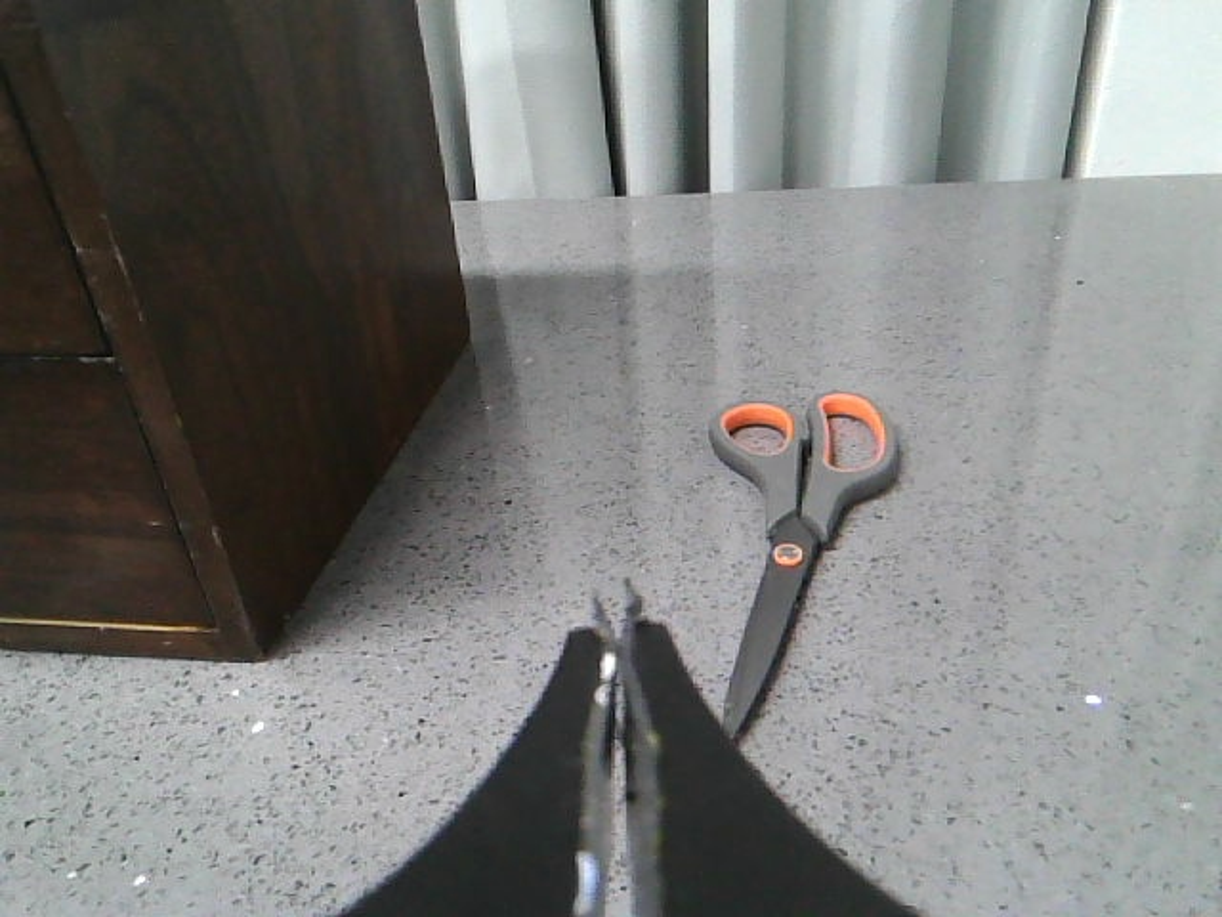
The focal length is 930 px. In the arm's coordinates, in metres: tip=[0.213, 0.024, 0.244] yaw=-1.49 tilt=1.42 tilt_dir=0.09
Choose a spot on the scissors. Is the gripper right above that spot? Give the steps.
Scissors: pixel (808, 488)
Spot straight below the gripper: below the picture
Offset right in the picture ≈ 0.068 m
Offset up in the picture ≈ 0.219 m
Picture right, in the arm's axes = (cos(yaw), sin(yaw)) = (cos(-1.49), sin(-1.49)) = (0.081, -0.997)
Picture up, in the arm's axes = (-sin(yaw), cos(yaw)) = (0.997, 0.081)
Move = offset right · picture right + offset up · picture up = 0.068 · (0.081, -0.997) + 0.219 · (0.997, 0.081) = (0.224, -0.050) m
Goal = tip + move = (0.213, 0.024) + (0.224, -0.050) = (0.437, -0.026) m
Length of the move = √(0.224² + (-0.050)²) = 0.230 m
Lined up (within 0.02 m)? 0.230 ≥ 0.02, so no
